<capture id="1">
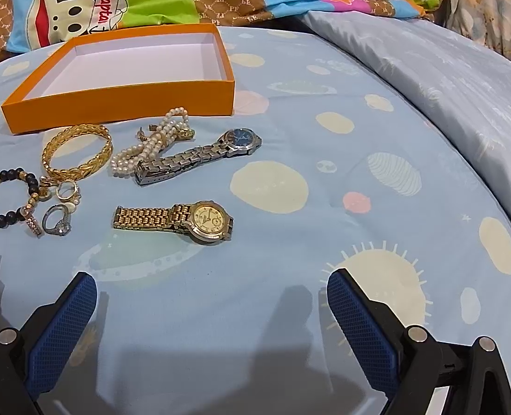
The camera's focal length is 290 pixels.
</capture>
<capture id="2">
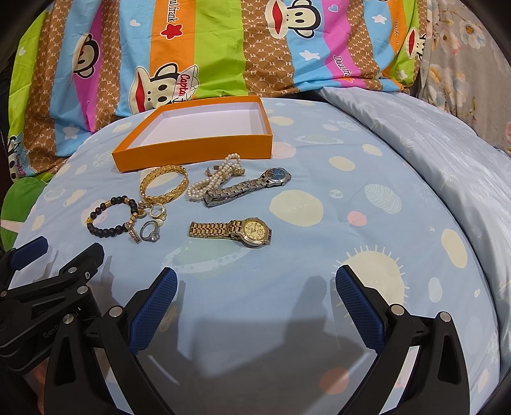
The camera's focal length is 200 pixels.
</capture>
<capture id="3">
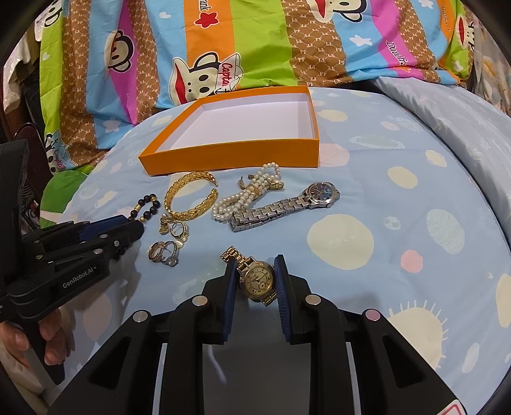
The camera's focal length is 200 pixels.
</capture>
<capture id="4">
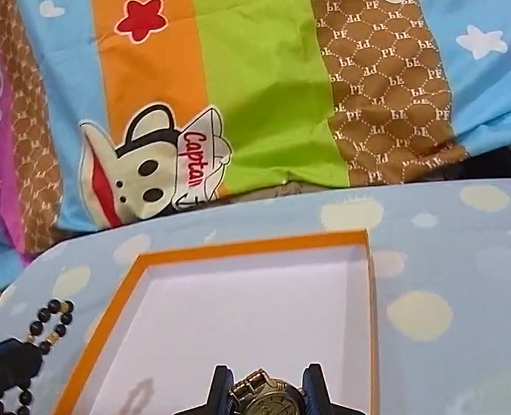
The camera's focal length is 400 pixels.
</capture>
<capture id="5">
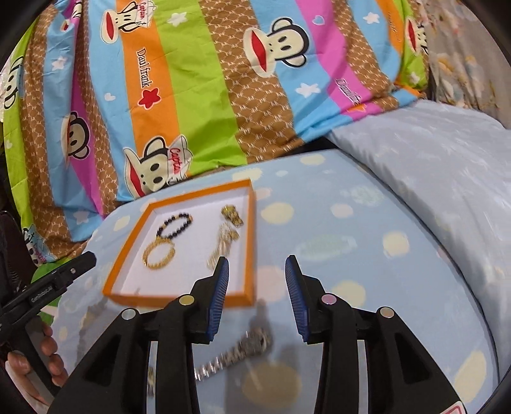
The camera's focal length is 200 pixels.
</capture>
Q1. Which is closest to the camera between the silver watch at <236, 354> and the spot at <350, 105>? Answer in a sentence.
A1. The silver watch at <236, 354> is closer.

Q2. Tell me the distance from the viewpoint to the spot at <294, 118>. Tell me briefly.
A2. 16.6 inches, roughly.

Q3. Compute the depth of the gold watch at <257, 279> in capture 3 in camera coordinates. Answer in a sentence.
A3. The gold watch at <257, 279> in capture 3 sits about 4.2 inches away.

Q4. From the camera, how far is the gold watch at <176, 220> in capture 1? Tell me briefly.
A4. 5.7 inches, roughly.

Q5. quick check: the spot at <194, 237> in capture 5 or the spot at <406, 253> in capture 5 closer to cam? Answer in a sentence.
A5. That would be the spot at <406, 253> in capture 5.

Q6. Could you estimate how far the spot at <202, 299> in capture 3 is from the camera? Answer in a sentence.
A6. The camera is 2.9 inches from the spot at <202, 299> in capture 3.

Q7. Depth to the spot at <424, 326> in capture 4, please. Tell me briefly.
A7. Around 9.9 inches.

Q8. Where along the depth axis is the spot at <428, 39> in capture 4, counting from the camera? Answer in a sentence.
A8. Its depth is about 17.2 inches.

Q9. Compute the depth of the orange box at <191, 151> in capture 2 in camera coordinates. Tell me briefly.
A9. Close to 8.5 inches.

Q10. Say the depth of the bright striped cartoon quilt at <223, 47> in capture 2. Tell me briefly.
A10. 16.3 inches from the camera.

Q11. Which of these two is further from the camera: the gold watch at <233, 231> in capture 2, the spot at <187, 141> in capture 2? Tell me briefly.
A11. Probably the spot at <187, 141> in capture 2.

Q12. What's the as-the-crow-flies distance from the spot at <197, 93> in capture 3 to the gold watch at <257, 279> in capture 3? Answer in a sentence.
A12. They're about 20.5 inches apart.

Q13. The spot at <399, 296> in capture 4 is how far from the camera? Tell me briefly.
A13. 11.1 inches.

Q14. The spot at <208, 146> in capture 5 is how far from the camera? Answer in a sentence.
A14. Its depth is about 18.8 inches.

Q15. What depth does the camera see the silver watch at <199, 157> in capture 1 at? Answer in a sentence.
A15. I'd estimate 7.2 inches.

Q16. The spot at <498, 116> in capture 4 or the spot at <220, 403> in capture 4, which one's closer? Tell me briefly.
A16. Looks like the spot at <220, 403> in capture 4.

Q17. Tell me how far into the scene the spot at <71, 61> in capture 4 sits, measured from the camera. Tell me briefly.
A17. Depth: 19.2 inches.

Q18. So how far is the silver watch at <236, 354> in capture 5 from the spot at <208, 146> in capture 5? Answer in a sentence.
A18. I get 18.2 inches.

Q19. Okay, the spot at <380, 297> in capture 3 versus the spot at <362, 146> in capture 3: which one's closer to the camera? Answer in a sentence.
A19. The spot at <380, 297> in capture 3 is closest.

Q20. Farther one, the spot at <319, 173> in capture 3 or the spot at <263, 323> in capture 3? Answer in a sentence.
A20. The spot at <319, 173> in capture 3 is deeper.

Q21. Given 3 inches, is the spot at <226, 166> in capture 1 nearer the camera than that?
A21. no

